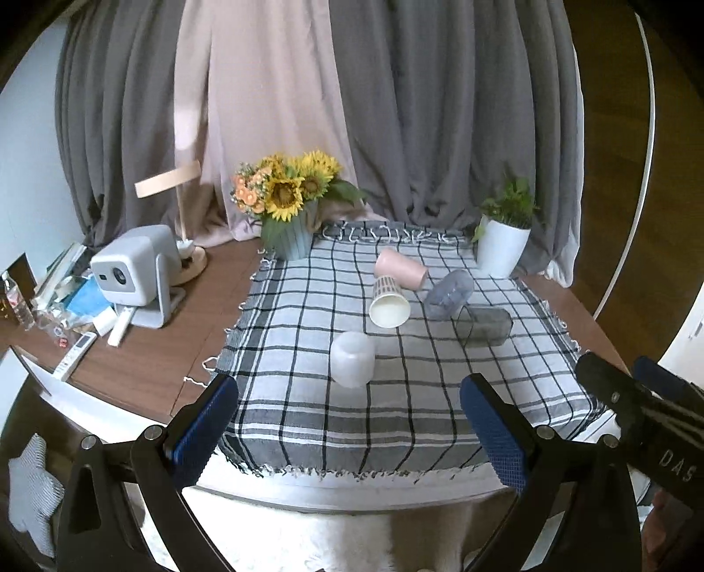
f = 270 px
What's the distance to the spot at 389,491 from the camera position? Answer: 46.4 cm
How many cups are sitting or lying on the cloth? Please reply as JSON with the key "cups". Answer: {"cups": 5}
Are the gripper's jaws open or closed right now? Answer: Wide open
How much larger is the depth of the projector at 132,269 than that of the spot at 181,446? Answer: 30.0 cm
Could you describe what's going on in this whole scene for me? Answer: An open gripper faces a brown wooden table partly covered by a fringed black, white and grey checked cloth, with several cups on it, some tipped over. Behind them are a vase of sunflowers and other flowers and a green plant in a white pot, in front of grey and pale pink curtains. On the left are a white projector, a lamp and some small clutter.
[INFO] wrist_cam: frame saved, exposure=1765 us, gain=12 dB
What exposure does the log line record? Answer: 1765 us
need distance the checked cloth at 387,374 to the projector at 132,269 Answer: 47.1 cm
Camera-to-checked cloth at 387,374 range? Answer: 40.1 cm
